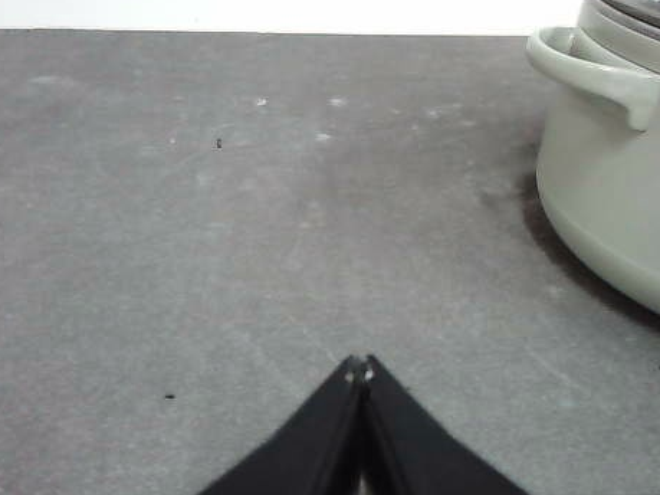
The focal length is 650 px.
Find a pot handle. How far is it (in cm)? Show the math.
Location: (623, 82)
Edges: (529, 37), (655, 106)
Size in the image = √((655 - 529)² + (106 - 37)²) = 144 px
Real size ≈ 6.3 cm
Distance from the camera = focal length × real size / size in the image = 650 × 6.3 / 144 = 28.4 cm
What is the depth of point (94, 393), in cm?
27.3
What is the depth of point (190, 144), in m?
0.47
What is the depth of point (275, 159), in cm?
46.1
